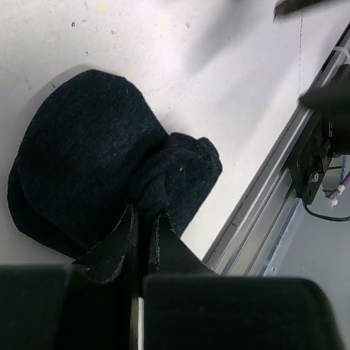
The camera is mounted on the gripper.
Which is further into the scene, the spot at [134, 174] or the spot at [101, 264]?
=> the spot at [134, 174]
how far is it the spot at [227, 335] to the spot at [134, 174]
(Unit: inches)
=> about 4.8 in
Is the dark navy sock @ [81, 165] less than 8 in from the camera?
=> yes
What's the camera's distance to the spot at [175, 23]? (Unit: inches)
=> about 7.2 in
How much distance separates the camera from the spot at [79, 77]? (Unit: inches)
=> about 5.3 in
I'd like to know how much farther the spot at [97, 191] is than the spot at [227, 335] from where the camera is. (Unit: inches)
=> about 4.3 in
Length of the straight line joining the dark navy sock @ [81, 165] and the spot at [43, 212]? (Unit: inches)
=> about 1.0 in
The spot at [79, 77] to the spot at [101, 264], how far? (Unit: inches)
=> about 3.6 in
